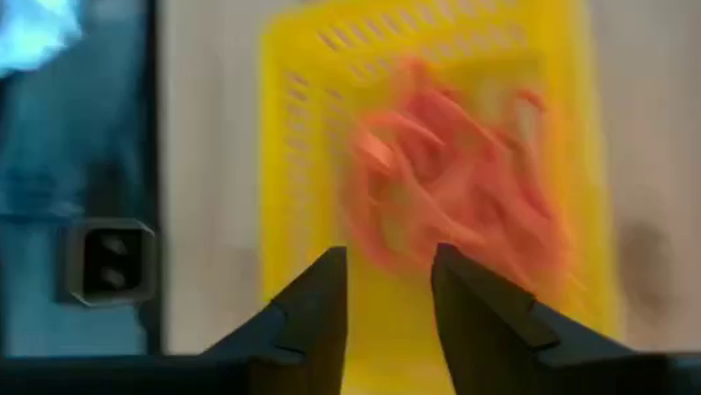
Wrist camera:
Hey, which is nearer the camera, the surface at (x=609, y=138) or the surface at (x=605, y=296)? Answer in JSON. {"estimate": "surface at (x=605, y=296)"}
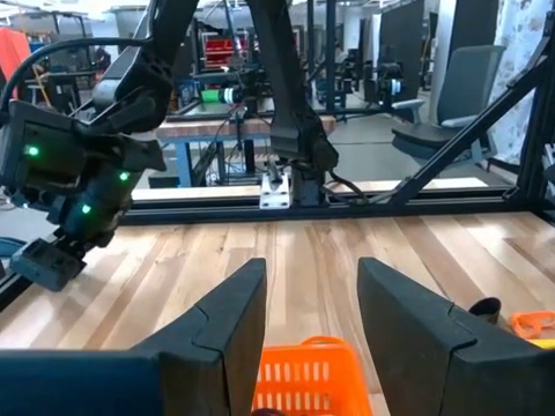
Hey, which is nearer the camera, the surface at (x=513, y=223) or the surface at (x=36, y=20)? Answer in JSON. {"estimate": "surface at (x=513, y=223)"}
